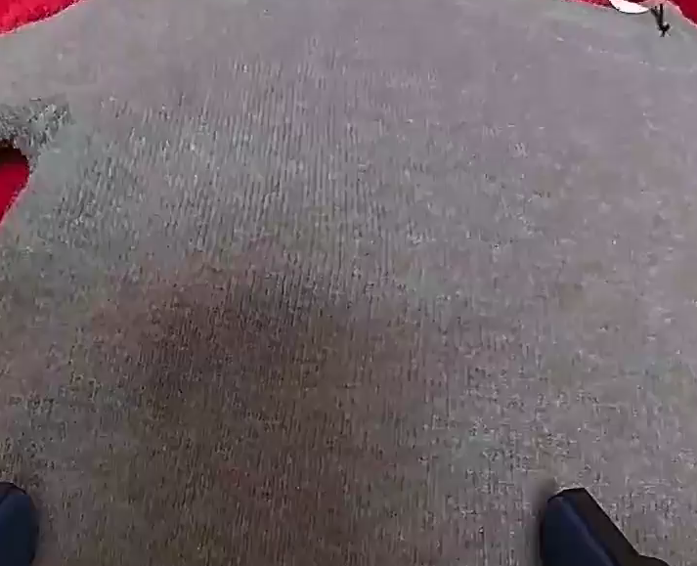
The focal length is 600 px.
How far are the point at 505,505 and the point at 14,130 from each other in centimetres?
15.9

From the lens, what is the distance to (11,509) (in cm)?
8.7

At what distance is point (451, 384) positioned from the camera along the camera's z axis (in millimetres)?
125

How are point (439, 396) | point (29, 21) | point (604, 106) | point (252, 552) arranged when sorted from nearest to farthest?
point (252, 552), point (439, 396), point (604, 106), point (29, 21)

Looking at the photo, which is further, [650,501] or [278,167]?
[278,167]

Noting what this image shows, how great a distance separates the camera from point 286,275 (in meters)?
0.14

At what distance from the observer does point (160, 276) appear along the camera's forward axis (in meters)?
0.13

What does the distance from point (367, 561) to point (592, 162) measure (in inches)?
5.73

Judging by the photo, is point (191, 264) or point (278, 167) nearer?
point (191, 264)

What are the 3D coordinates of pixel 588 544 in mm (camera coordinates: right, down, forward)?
(41, 43, 88)

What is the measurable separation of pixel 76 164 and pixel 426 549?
0.13 m

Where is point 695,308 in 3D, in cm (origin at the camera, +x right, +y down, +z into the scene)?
(9.7, 0.6, 14.8)

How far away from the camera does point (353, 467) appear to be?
0.11 meters

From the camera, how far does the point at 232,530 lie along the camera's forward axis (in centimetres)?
10.3

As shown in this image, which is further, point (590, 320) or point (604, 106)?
point (604, 106)

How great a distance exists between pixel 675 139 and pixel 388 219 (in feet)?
0.45

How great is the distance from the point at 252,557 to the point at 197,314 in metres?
0.05

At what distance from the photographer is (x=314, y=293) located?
0.14m

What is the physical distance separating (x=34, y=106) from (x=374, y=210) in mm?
102

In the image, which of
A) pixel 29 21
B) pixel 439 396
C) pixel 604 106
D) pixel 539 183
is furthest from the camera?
pixel 29 21

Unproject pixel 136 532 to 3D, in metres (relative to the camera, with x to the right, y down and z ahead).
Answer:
(-0.039, 0.046, 0.100)

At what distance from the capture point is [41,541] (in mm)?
95

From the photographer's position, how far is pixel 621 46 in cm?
26.6
